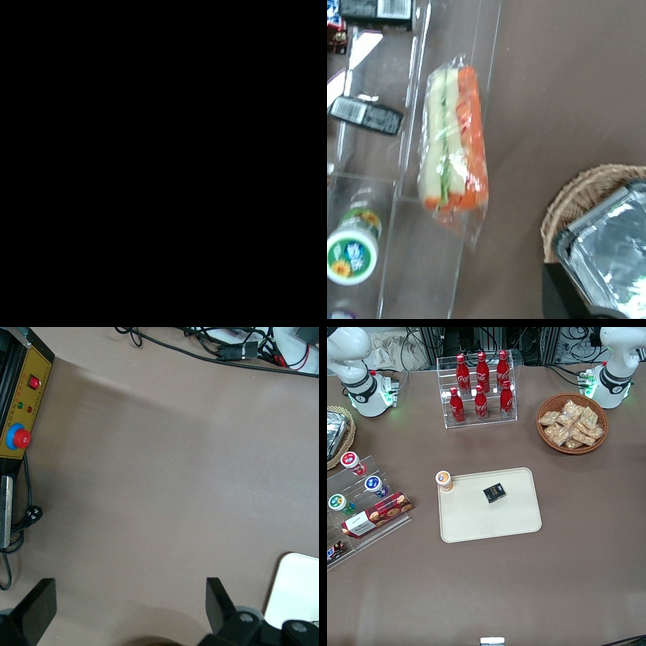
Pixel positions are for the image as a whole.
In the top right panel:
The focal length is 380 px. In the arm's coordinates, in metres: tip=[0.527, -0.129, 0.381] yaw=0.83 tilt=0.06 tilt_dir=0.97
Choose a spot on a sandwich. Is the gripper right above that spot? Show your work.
Sandwich: pixel (454, 141)
Going straight down, the gripper lands at: (437, 184)
Error right in the image ≈ 0.015 m
Error up in the image ≈ 0.030 m
Image right, in the arm's axes = (cos(yaw), sin(yaw)) = (cos(0.83), sin(0.83)) = (0.675, 0.738)
Image up, in the arm's axes = (-sin(yaw), cos(yaw)) = (-0.738, 0.675)
Move = error right × image right + error up × image up = 0.015 × (0.675, 0.738) + 0.030 × (-0.738, 0.675) = (-0.012, 0.031) m
Goal = tip + move = (0.527, -0.129) + (-0.012, 0.031) = (0.515, -0.098) m
Length of the move = √((-0.012)² + 0.031²) = 0.033 m
Lined up (within 0.02 m)? 0.033 ≥ 0.02, so no
